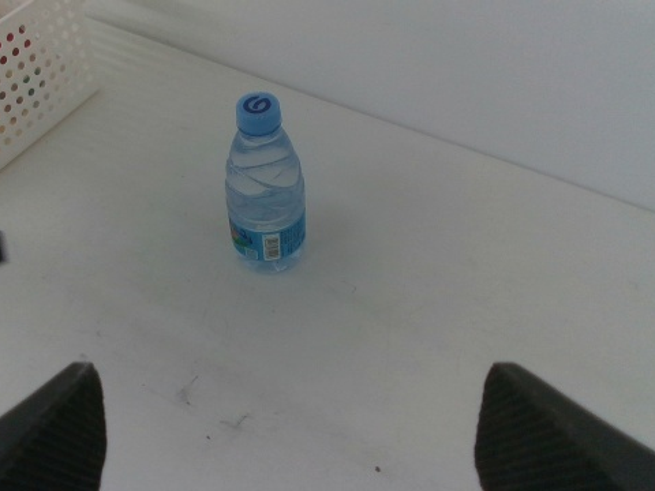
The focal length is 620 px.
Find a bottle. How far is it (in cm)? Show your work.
Location: (265, 184)
Edges: (225, 181), (303, 181)
Size in the image = 303 - 225 = 78 px
Physical size: about 6.0 cm
Depth = focal length * physical size / size in the image = 620 * 6.0 / 78 = 47.7 cm
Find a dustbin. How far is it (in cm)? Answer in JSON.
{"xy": [26, 62], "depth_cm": 60.7}
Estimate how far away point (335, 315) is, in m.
0.528
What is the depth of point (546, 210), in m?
0.578
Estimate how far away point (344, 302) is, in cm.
53.6
